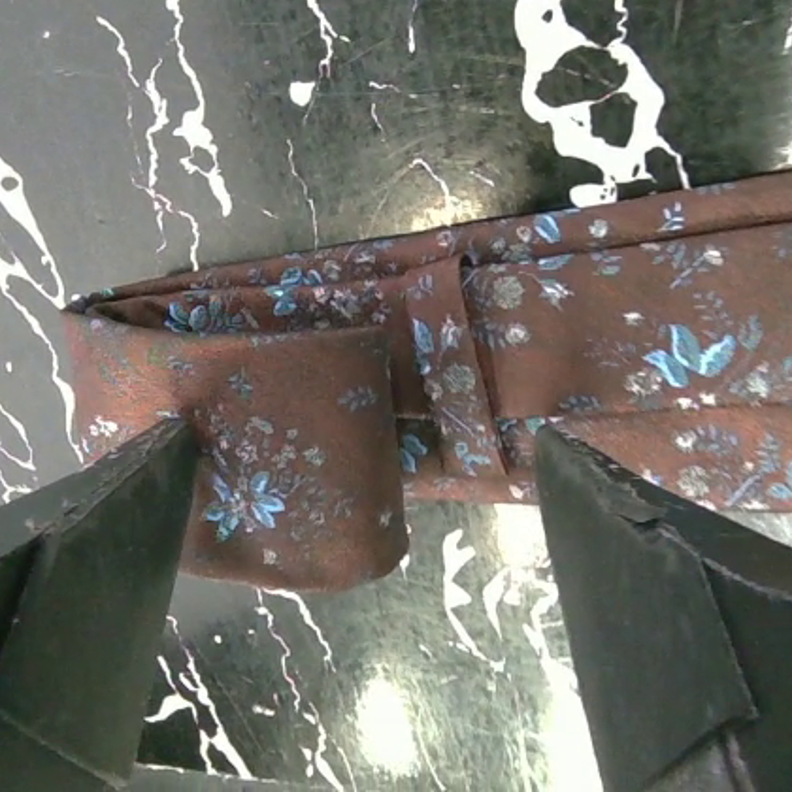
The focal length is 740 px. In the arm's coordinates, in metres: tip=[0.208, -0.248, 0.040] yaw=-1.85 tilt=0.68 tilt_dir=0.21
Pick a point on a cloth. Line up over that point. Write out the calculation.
Cloth: pixel (757, 340)
Going straight down, the gripper lands at: (366, 441)
Gap right in the picture ≈ 0.070 m
Gap up in the picture ≈ 0.024 m
Picture right, in the arm's axes = (cos(yaw), sin(yaw)) = (cos(-1.85), sin(-1.85)) = (-0.276, -0.961)
Picture up, in the arm's axes = (-sin(yaw), cos(yaw)) = (0.961, -0.276)
Move = gap right × picture right + gap up × picture up = 0.070 × (-0.276, -0.961) + 0.024 × (0.961, -0.276) = (0.004, -0.074) m
New position = tip + move = (0.208, -0.248) + (0.004, -0.074) = (0.212, -0.322) m
Distance to move = √(0.004² + (-0.074)²) = 0.074 m
Lined up before the move (within 0.02 m)? 0.074 ≥ 0.02, so no
